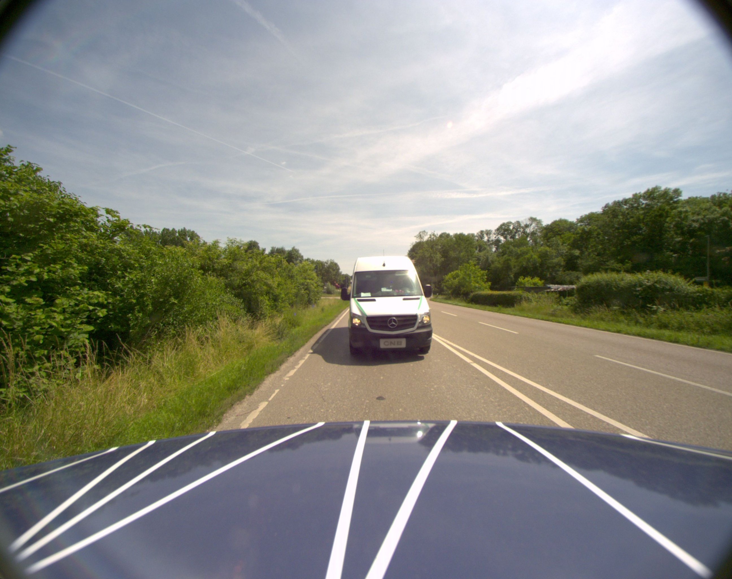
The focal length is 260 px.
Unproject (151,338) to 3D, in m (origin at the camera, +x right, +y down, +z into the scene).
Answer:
(-4.61, 0.98, 5.49)

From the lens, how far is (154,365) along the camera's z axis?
5.10m

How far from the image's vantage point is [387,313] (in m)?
5.95

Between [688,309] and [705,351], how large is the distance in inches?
168

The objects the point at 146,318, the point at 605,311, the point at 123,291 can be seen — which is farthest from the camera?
the point at 605,311

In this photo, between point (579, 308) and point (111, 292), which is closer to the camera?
point (111, 292)

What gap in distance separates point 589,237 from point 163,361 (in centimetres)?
7618

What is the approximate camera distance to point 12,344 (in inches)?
128

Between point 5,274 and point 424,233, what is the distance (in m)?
66.2

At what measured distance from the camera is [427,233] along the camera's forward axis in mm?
64583

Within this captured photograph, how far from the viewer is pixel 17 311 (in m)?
3.48

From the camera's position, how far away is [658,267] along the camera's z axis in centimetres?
3976

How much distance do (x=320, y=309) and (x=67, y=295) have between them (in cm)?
1742

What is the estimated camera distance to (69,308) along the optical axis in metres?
4.34

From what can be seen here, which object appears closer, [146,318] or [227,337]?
[146,318]

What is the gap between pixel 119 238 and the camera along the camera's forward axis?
199 inches

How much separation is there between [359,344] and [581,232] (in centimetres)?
7151

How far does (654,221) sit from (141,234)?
64.3 m

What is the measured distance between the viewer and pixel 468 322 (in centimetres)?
1265

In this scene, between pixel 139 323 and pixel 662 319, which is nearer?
pixel 139 323

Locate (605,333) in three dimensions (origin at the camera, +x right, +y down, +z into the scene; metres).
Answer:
(8.80, 1.51, 9.49)

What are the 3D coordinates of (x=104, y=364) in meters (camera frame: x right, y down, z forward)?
(-5.31, 1.45, 5.19)

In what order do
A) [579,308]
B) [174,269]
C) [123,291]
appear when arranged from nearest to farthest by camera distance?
[174,269] < [123,291] < [579,308]
